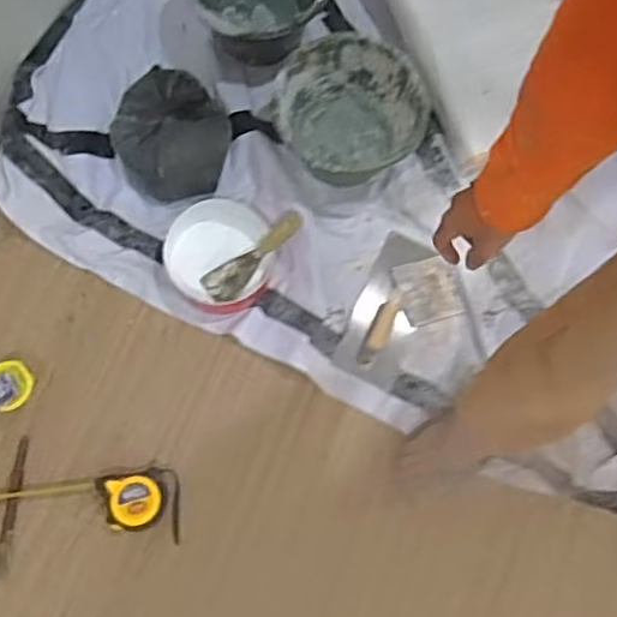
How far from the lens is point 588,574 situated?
1215 millimetres

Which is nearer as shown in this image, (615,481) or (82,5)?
(615,481)

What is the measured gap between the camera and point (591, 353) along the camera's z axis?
2.615ft

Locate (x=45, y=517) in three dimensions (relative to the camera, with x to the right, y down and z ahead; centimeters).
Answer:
(-39.0, 31.0, 113.3)

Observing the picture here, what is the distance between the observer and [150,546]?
113.7 centimetres

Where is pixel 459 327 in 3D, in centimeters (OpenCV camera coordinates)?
(25.8, 3.2, 125.4)

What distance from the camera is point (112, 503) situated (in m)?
1.114

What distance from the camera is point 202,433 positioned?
1166 millimetres

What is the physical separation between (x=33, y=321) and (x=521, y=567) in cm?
89.6

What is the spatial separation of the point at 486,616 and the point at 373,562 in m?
0.206

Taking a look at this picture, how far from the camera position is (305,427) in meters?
1.192

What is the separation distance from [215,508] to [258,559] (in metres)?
0.106

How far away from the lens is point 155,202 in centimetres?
126.2

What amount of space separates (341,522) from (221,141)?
646mm

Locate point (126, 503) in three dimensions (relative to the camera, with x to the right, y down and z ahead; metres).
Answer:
(-0.266, 0.286, 1.113)

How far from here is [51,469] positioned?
45.14 inches

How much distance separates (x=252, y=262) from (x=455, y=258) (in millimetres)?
488

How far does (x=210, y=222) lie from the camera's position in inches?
49.28

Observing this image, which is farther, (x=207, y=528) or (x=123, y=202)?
(x=123, y=202)

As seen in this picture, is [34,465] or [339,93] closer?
[34,465]

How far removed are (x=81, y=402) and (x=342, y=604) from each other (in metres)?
0.521
